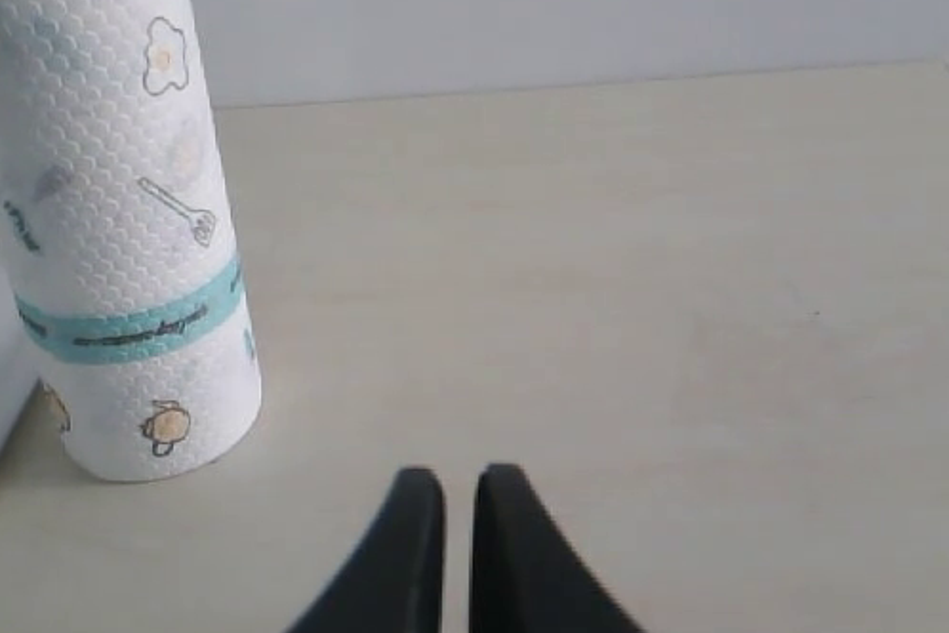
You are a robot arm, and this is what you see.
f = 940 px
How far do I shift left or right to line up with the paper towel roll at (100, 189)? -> 11.6 cm left
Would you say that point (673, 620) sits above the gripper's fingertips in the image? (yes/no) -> No
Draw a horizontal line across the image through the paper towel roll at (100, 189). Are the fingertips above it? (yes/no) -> No
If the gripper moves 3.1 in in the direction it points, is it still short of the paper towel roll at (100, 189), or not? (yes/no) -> Yes
